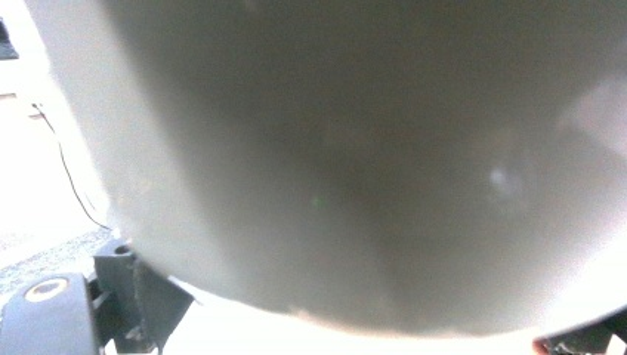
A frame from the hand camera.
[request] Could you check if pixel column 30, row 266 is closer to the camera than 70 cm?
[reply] No.
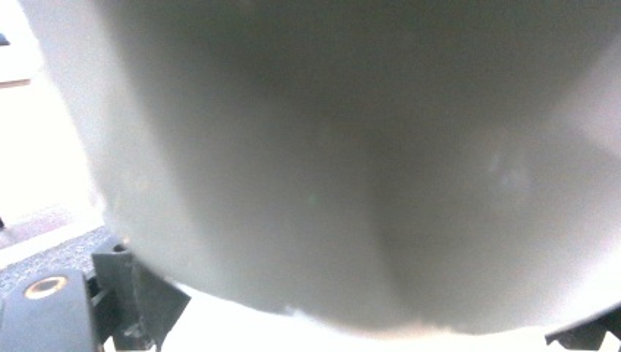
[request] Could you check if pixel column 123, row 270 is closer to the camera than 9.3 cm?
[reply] Yes.
